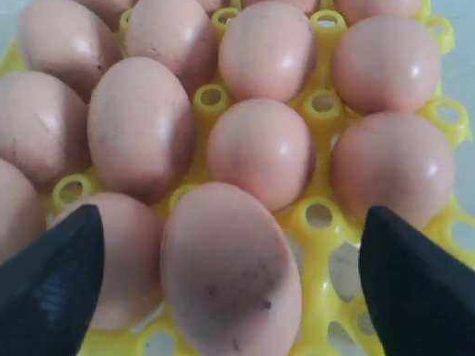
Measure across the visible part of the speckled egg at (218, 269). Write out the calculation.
Real size: about 4.3 cm
Endpoints: (160, 269), (297, 269)
Size in pixels = 297 - 160 = 137 px
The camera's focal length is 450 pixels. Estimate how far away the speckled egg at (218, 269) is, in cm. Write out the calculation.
Distance = focal length * real size / size in pixels = 450 * 4.3 / 137 = 14.1 cm
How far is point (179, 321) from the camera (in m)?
0.14
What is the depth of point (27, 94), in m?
0.18
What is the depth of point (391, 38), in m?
0.18
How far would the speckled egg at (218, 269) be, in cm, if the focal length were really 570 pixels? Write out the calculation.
Distance = focal length * real size / size in pixels = 570 * 4.3 / 137 = 17.9 cm
